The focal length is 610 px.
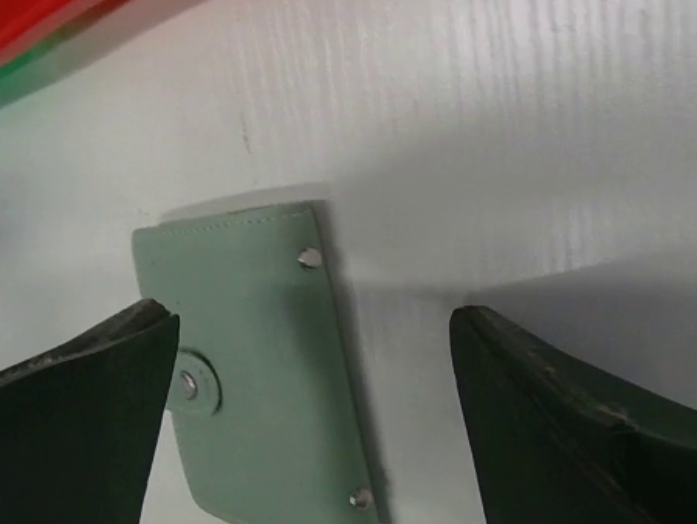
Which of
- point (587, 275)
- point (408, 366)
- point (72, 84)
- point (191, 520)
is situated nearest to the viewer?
point (587, 275)

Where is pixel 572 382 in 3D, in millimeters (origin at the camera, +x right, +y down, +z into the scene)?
(34, 18, 93)

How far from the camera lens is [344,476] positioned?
0.173 meters

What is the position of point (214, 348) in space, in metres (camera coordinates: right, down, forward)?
(-0.041, 0.026, 0.185)

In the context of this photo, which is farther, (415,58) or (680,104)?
(415,58)

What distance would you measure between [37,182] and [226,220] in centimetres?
12.8

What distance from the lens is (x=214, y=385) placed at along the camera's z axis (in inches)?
7.41

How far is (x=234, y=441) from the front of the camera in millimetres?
192

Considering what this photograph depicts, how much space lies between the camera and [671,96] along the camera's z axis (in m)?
0.115

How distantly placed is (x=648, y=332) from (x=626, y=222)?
0.93 inches

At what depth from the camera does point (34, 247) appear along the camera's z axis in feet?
0.873

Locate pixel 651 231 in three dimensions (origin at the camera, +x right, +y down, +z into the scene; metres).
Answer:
(0.061, -0.006, 0.123)

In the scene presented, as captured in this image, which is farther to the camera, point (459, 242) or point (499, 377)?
point (459, 242)

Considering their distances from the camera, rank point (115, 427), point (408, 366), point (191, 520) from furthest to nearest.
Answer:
point (191, 520) → point (408, 366) → point (115, 427)

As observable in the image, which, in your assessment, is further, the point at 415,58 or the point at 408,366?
the point at 408,366

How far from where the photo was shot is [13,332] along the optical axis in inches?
11.80

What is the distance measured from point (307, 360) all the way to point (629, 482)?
108mm

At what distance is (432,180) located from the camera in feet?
0.483

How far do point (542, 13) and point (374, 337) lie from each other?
0.300 ft

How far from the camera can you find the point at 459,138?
14.1 cm

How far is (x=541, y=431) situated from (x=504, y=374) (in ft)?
0.060

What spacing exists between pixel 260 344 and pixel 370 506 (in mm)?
57

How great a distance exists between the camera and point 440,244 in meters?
0.150
